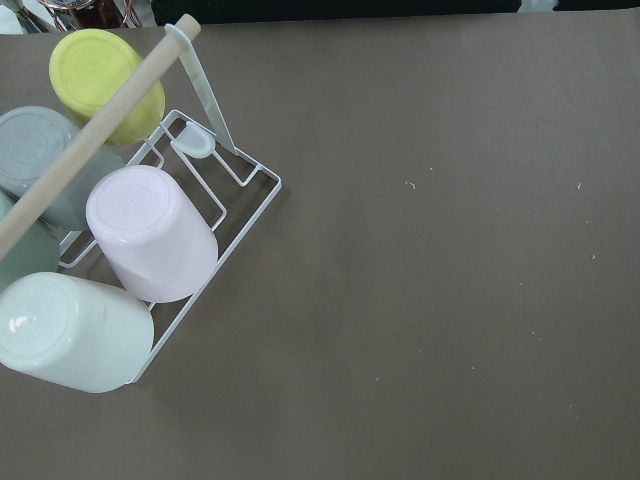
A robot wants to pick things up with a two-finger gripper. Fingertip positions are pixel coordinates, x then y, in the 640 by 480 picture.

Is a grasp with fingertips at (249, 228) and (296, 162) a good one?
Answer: No

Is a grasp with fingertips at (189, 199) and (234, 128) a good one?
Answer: Yes

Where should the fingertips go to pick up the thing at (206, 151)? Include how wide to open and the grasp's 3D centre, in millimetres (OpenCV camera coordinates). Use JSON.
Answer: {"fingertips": [[184, 183], [223, 137]], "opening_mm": 41, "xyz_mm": [-78, -56, 314]}

